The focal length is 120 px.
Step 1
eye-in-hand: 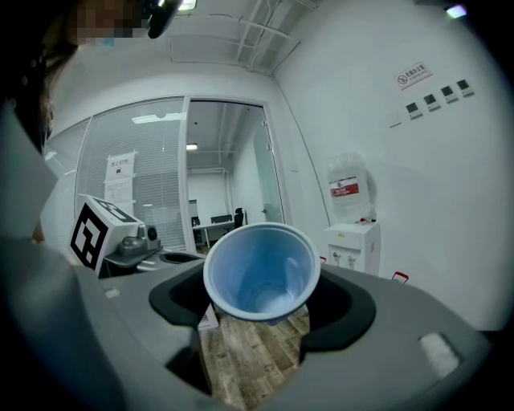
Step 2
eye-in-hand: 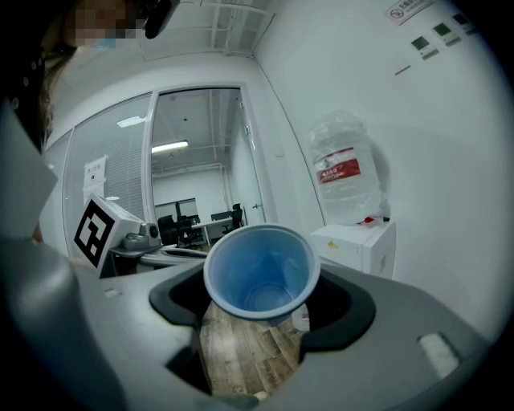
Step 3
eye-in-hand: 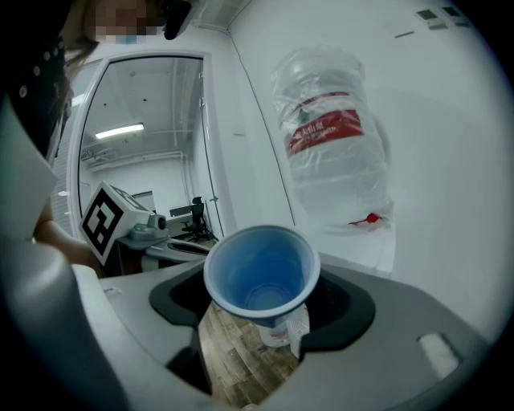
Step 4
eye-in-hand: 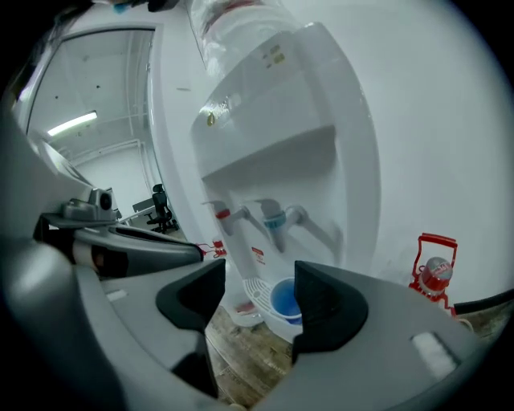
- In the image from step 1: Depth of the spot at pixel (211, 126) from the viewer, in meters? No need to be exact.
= 2.8
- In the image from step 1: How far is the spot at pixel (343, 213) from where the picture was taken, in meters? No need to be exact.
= 0.7
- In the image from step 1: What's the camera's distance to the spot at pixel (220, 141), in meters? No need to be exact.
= 3.3
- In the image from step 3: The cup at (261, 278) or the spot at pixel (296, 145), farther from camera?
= spot at pixel (296, 145)
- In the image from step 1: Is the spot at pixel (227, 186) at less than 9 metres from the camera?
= yes
